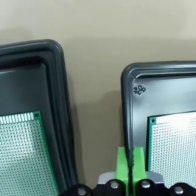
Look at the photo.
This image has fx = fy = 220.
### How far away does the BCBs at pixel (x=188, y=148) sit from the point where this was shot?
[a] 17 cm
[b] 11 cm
a

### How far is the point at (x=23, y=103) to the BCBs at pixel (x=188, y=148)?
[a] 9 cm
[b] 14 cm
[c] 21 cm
b

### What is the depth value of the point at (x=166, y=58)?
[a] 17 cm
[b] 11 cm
a

